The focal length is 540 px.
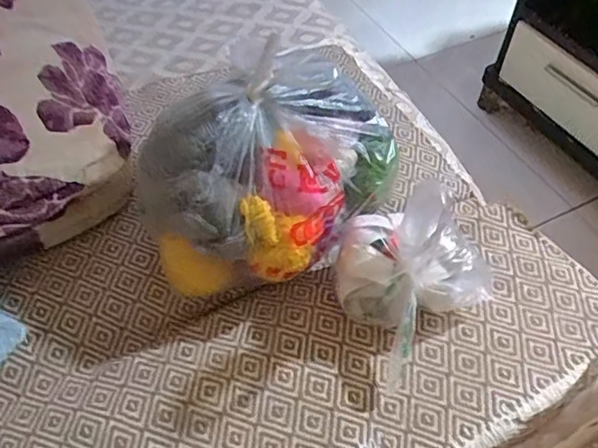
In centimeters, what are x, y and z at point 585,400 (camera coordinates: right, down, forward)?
(26.5, 16.3, 49.4)

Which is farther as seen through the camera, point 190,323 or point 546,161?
point 546,161

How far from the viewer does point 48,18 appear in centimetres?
69.0

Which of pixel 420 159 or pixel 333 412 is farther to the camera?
pixel 420 159

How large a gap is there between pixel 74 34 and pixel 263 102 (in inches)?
14.86

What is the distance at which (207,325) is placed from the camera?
562 millimetres

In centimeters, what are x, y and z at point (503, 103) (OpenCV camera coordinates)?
(48.9, -28.9, 127.9)

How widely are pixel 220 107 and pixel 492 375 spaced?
361 mm

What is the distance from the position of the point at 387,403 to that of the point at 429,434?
0.149 ft

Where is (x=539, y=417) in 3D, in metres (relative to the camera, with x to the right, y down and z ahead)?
(0.219, 0.176, 0.487)

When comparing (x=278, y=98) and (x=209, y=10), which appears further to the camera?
(x=209, y=10)

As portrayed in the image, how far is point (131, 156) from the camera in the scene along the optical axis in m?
0.654

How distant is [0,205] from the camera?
1.712 ft

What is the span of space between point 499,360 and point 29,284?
49.2 centimetres

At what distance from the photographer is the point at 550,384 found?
0.502 m

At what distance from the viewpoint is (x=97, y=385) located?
0.525 meters

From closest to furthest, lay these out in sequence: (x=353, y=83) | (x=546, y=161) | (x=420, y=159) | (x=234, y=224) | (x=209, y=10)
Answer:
(x=234, y=224), (x=420, y=159), (x=353, y=83), (x=209, y=10), (x=546, y=161)

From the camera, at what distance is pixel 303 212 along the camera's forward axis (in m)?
0.523

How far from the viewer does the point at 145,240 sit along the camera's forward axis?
610 millimetres

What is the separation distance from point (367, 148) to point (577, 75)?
0.721 metres

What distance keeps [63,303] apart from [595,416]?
52.9cm

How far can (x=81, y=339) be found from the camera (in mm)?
549

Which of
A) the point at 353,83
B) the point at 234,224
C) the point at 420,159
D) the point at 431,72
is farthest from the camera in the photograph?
the point at 431,72
